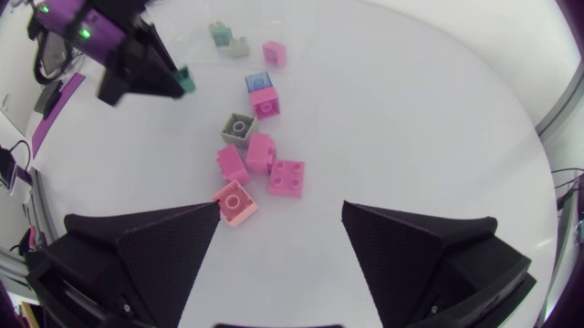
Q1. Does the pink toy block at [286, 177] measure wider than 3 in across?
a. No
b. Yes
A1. a

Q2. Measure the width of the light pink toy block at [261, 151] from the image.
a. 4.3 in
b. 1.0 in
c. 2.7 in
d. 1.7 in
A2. b

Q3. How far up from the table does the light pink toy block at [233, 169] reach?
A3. 1.2 in.

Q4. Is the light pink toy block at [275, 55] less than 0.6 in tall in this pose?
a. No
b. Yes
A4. a

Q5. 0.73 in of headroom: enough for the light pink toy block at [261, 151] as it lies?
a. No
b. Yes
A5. a

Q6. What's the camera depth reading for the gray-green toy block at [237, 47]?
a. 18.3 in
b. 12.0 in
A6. b

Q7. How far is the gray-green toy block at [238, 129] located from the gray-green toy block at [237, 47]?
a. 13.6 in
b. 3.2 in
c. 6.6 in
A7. c

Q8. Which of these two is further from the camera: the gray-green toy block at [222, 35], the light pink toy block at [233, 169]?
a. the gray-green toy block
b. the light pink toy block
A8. a

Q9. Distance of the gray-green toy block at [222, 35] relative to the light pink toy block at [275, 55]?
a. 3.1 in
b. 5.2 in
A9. b

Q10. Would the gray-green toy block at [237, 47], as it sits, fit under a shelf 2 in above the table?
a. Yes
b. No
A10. a

